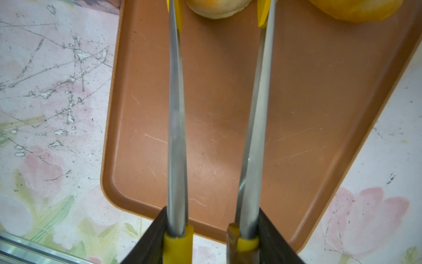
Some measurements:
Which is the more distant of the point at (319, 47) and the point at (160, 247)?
the point at (319, 47)
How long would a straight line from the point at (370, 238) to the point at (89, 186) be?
38.4 centimeters
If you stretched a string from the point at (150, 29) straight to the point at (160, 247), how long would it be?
17.4 centimeters
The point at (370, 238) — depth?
19.5 centimeters
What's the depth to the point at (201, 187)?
18.8 centimeters
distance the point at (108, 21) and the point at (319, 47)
21.9 centimeters
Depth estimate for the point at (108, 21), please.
15.7 centimeters
